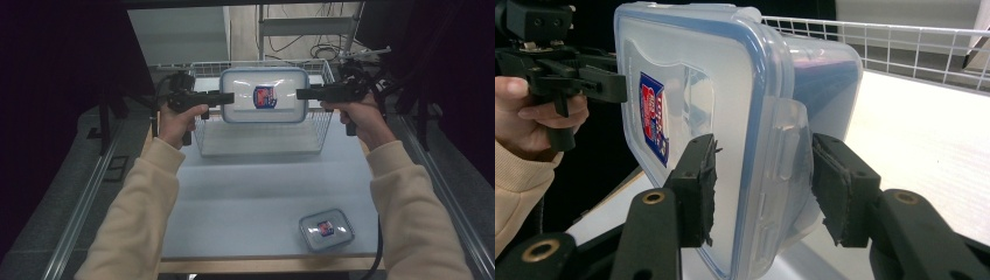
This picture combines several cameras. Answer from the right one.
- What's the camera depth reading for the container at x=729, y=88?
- Approx. 0.092 meters.
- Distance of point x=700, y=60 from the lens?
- Approx. 0.106 meters.
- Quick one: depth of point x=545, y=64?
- Approx. 0.215 meters.
